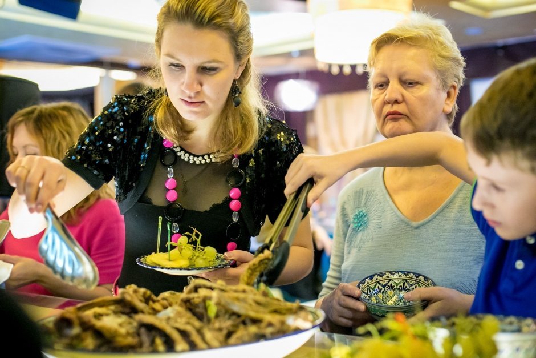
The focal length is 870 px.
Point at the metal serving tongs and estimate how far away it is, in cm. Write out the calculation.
Pixel: (284, 244)
Opposite edges: (258, 286), (310, 179)
Apparent span = sqrt((310 - 258)^2 + (286 - 179)^2) = 119 px
Real span ≈ 21.4 cm
Distance = focal length * real span / apparent span = 870 * 21.4 / 119 = 156.5 cm
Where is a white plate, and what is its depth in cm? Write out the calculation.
Pixel: (183, 269)
Opposite edges: (135, 262), (228, 266)
Apparent span = sqrt((228 - 135)^2 + (266 - 262)^2) = 93 px
Real span ≈ 19.3 cm
Distance = focal length * real span / apparent span = 870 * 19.3 / 93 = 180.5 cm
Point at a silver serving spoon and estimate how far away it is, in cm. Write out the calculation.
Pixel: (66, 254)
Opposite edges: (44, 211), (90, 289)
Apparent span = sqrt((90 - 44)^2 + (289 - 211)^2) = 91 px
Real span ≈ 16.0 cm
Distance = focal length * real span / apparent span = 870 * 16.0 / 91 = 153.0 cm
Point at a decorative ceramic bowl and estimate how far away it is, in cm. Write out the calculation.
Pixel: (392, 292)
Opposite edges: (361, 296), (435, 285)
Apparent span = sqrt((435 - 361)^2 + (296 - 285)^2) = 75 px
Real span ≈ 15.8 cm
Distance = focal length * real span / apparent span = 870 * 15.8 / 75 = 183.3 cm
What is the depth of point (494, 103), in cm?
144.9
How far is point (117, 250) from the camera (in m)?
2.623
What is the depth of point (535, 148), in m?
1.416
